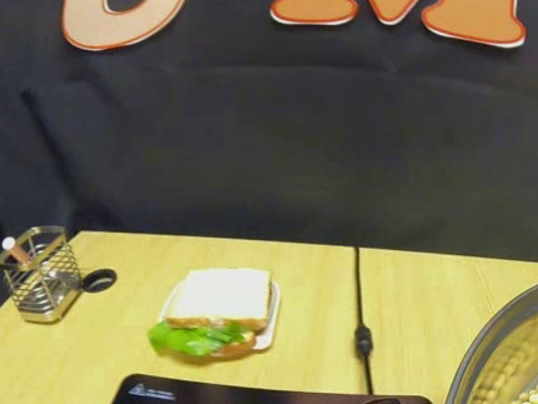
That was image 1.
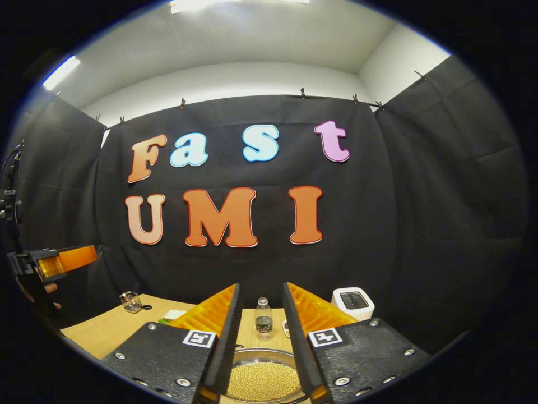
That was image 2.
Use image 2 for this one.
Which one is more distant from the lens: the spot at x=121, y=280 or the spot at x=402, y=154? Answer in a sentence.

Of the spot at x=121, y=280 and the spot at x=402, y=154, the one with the larger depth is the spot at x=402, y=154.

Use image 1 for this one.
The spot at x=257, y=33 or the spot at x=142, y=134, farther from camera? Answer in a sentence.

Of the spot at x=257, y=33 and the spot at x=142, y=134, the more remote from the camera is the spot at x=142, y=134.

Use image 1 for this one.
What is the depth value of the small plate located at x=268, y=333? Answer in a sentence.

The picture puts the small plate located at x=268, y=333 at a depth of 396 millimetres.

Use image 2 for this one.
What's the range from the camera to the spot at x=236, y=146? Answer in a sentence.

The distance between the lens and the spot at x=236, y=146 is 850 millimetres.

